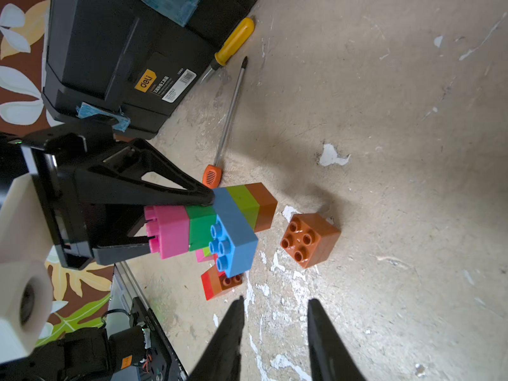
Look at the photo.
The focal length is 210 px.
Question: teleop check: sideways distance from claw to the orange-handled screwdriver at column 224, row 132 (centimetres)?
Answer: Left by 7.4 cm.

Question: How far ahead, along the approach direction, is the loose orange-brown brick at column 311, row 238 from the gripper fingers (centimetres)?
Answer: ~7.5 cm.

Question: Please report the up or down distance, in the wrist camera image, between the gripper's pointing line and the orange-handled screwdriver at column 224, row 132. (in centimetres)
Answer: Up by 1.8 cm.

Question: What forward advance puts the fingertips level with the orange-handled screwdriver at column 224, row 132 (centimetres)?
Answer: ~25.1 cm.

